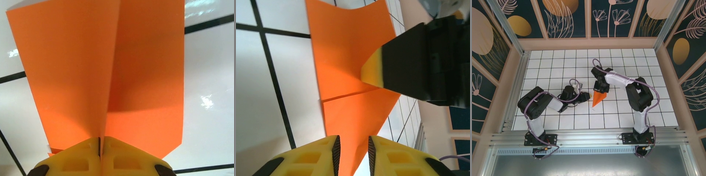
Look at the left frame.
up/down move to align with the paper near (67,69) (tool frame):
3 centimetres up
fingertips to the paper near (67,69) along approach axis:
3 centimetres
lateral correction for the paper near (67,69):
2 centimetres left
